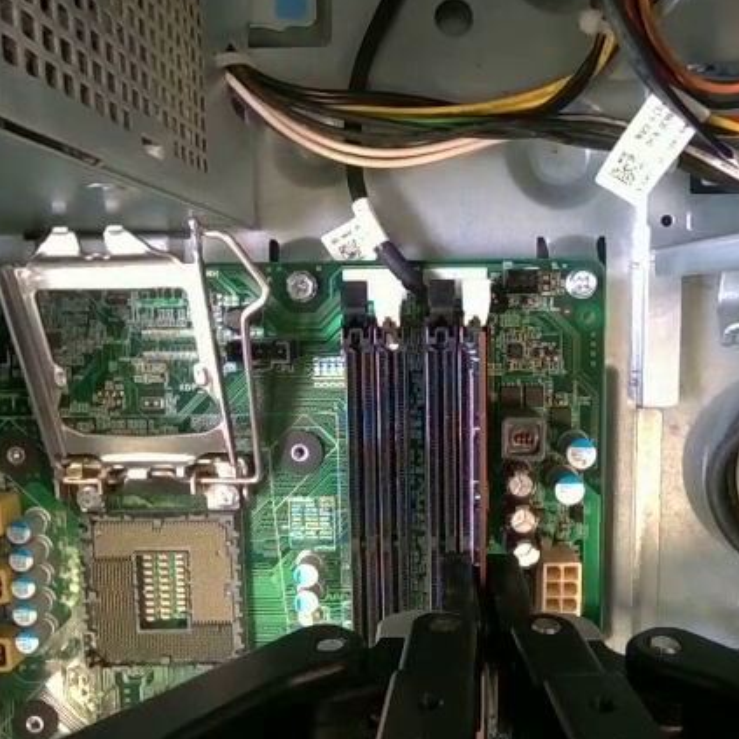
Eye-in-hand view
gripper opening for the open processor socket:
40 millimeters
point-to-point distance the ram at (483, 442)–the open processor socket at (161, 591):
98 millimeters
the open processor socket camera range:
185 millimeters
